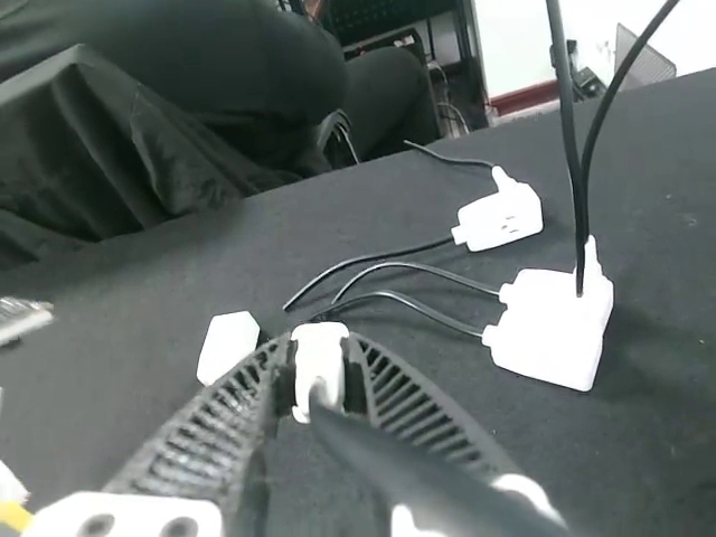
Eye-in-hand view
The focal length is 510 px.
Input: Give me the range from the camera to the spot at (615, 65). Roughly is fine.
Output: approximately 0.83 metres
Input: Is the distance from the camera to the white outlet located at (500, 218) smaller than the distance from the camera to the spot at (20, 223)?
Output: yes
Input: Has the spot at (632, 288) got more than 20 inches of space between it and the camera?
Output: no
